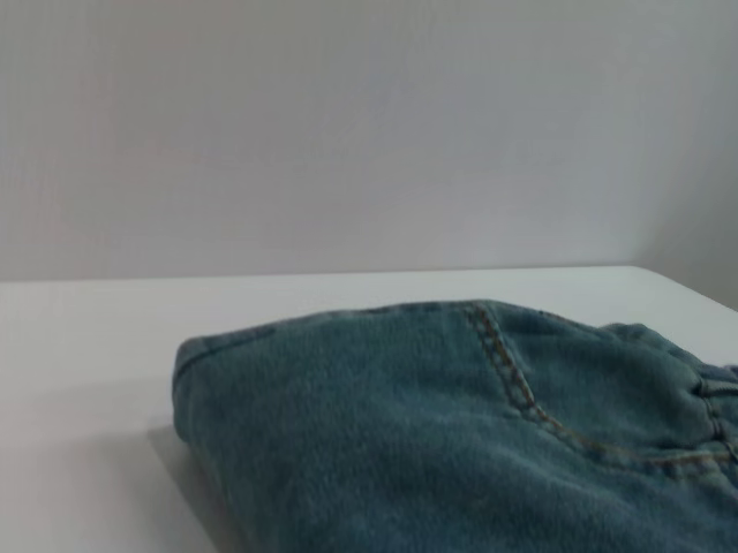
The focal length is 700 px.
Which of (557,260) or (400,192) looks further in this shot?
(557,260)

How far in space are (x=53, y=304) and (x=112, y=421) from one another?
0.324 ft

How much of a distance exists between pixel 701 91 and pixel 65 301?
1.766 ft

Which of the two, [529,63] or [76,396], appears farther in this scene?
[529,63]

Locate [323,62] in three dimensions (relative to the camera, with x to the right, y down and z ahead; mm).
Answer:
(-20, -120, 388)

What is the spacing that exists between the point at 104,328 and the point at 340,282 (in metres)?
0.17

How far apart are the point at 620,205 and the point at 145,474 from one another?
505 mm

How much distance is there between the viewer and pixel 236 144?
0.38 metres

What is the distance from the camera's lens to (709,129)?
648mm

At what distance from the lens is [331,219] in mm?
449

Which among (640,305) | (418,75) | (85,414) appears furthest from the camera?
(640,305)

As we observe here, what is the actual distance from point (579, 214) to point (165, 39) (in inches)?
15.60

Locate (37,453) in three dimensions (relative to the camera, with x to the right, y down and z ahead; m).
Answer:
(-0.119, 0.064, 0.262)

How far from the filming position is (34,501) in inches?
9.48

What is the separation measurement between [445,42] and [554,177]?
176mm

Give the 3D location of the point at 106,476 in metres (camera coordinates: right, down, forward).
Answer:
(-0.093, 0.072, 0.260)

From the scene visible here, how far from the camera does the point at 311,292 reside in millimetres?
451

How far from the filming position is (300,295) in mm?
441

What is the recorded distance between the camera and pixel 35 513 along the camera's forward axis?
236 millimetres

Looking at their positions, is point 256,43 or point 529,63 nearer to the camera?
point 256,43

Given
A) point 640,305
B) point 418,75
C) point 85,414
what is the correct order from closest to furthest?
point 85,414
point 418,75
point 640,305

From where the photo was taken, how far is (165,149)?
35.4 centimetres

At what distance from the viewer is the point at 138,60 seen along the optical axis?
1.071 feet
